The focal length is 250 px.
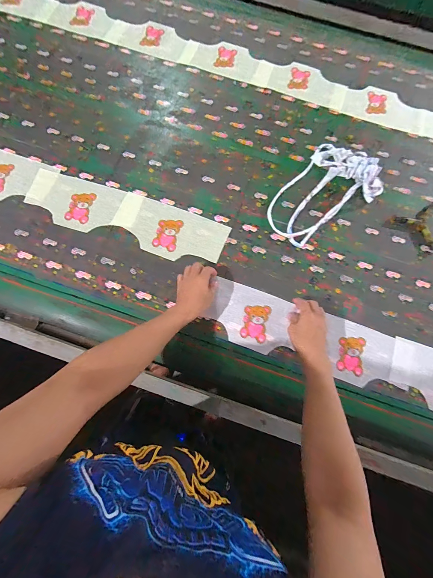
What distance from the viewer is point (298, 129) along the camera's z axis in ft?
2.434

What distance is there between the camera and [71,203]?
662 mm

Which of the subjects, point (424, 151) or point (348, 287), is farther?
point (424, 151)

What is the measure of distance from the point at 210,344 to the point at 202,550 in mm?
357

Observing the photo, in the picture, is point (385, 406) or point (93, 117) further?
point (93, 117)

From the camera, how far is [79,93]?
0.749 metres

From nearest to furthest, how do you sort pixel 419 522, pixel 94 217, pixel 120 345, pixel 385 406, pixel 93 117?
pixel 120 345
pixel 385 406
pixel 94 217
pixel 93 117
pixel 419 522

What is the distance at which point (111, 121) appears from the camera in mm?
730

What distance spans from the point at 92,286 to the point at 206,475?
1.511ft

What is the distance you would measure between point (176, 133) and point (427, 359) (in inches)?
34.25

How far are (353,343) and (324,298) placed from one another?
120 millimetres

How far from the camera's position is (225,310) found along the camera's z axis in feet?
1.985

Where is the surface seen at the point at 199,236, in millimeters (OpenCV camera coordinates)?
(-43, -131, 645)

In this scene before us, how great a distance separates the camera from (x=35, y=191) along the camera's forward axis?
67.0cm

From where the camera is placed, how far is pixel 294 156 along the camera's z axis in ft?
2.346

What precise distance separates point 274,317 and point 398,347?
0.956 feet

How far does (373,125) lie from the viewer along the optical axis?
0.743 m

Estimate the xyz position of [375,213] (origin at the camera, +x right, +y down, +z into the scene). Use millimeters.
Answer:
(423, -199, 677)

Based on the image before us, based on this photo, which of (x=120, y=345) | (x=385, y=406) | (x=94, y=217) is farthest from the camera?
(x=94, y=217)

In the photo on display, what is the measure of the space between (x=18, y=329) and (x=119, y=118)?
628 millimetres

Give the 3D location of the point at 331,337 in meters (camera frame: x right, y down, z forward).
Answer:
(0.269, 0.114, 0.597)

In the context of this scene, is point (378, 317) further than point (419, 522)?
No

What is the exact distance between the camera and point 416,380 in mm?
578
